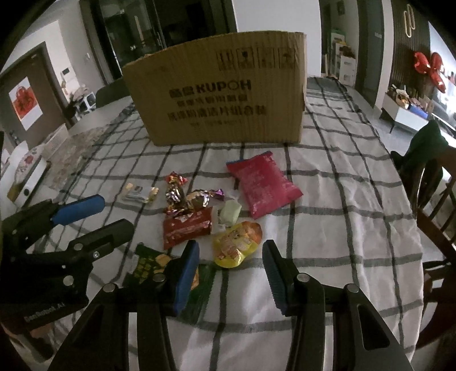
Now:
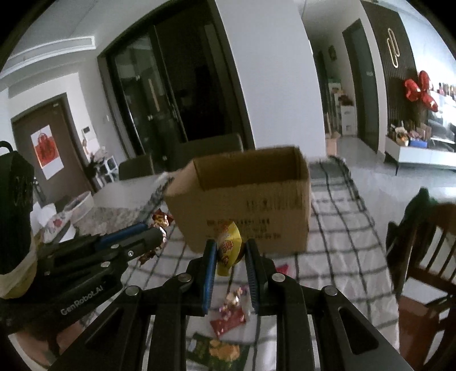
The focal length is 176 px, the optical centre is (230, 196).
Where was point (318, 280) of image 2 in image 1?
[317, 178]
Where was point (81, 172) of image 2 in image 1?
[61, 114]
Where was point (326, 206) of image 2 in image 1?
[322, 109]
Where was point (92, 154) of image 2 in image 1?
[71, 94]
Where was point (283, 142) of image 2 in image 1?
hidden
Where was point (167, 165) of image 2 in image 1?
hidden
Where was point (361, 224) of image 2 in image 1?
[365, 134]
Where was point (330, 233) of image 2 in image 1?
[329, 132]
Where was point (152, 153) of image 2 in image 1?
hidden
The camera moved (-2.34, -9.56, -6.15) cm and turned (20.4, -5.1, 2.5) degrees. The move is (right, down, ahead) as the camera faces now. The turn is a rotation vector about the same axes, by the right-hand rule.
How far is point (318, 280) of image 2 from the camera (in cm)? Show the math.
Match in image 1: (317, 178)
Lens distortion: too large to triangulate
Estimated depth: about 23.1 cm
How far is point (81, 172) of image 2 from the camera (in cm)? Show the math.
Match in image 1: (61, 114)
Lens distortion: too large to triangulate
Estimated depth: about 176.1 cm
